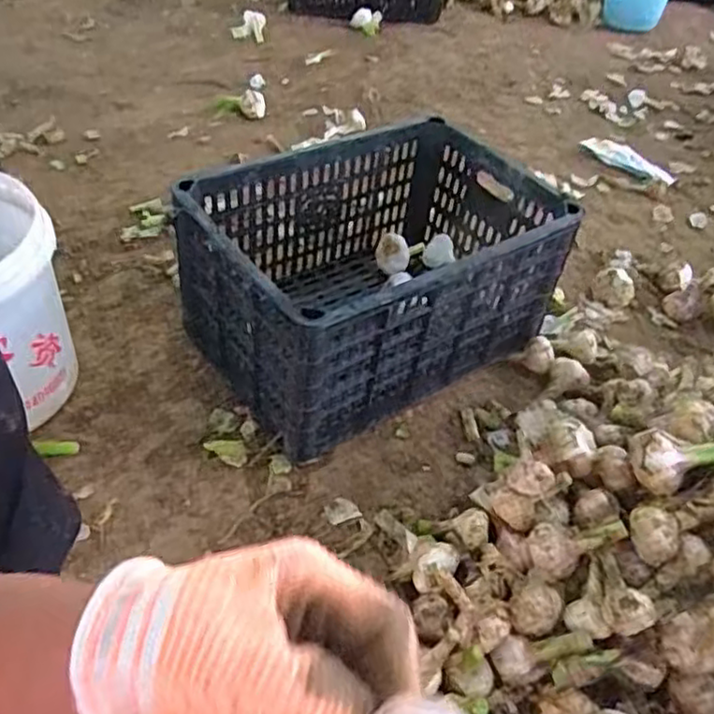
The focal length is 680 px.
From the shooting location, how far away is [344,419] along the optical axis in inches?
32.90

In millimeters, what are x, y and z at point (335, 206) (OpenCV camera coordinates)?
(-31, -220, 989)

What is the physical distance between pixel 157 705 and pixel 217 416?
2.169 feet

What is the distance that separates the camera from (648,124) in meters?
1.667

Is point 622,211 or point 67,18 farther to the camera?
point 67,18

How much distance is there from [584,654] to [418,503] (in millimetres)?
246

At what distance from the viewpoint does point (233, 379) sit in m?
0.891

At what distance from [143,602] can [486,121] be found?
4.835 ft

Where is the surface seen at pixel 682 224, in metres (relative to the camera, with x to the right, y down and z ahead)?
(0.640, -0.261, 1.328)

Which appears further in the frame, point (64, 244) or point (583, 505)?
point (64, 244)

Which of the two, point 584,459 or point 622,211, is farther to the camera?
point 622,211

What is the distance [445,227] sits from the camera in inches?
41.86

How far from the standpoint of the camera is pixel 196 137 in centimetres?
138.0

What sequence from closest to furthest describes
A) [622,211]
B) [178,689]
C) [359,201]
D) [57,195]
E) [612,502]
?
[178,689] < [612,502] < [359,201] < [57,195] < [622,211]

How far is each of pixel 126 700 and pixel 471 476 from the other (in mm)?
672

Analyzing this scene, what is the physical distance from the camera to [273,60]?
1747 millimetres

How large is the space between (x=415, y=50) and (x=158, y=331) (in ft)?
3.983

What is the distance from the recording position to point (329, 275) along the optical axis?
104.9 centimetres

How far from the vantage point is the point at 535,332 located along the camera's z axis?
3.239 feet

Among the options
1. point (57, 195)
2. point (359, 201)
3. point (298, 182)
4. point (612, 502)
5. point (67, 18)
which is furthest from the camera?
point (67, 18)

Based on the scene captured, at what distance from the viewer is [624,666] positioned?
62.5 cm

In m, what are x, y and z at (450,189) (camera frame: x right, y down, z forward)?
(0.144, -0.257, 1.038)

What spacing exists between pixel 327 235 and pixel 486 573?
54.5cm
